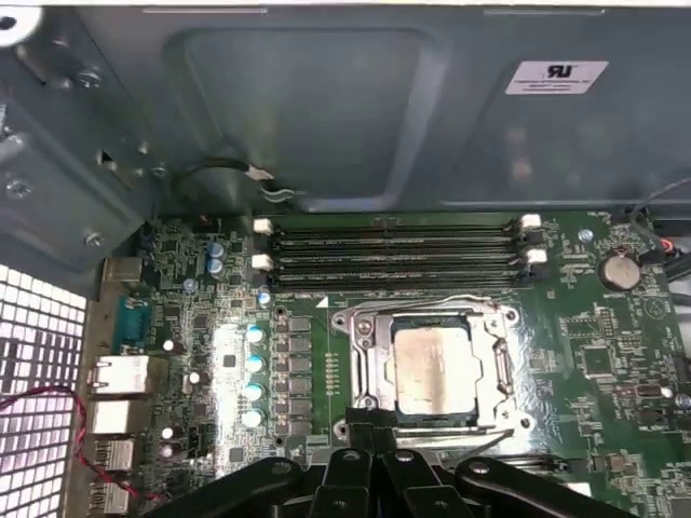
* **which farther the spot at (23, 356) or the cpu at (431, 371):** The cpu at (431, 371).
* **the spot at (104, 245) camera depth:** 0.180 meters.
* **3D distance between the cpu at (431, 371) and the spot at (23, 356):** 0.177 meters.
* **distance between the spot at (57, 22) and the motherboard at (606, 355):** 0.277 meters.
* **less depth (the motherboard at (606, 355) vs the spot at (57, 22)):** The spot at (57, 22).
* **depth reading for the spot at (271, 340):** 0.231 meters.
